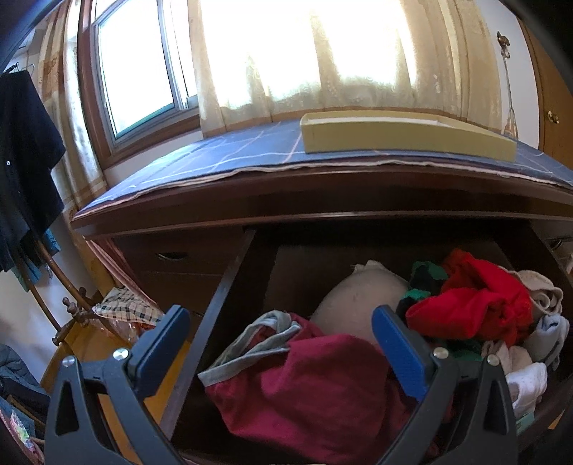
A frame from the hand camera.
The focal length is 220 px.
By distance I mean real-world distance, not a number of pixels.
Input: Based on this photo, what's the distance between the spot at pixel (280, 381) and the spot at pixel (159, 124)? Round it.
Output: 111 cm
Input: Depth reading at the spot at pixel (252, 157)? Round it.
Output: 24 cm
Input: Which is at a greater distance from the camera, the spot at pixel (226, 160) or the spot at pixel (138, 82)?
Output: the spot at pixel (138, 82)
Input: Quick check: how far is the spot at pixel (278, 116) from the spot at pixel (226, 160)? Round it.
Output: 53 cm
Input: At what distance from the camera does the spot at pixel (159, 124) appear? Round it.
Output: 81 cm
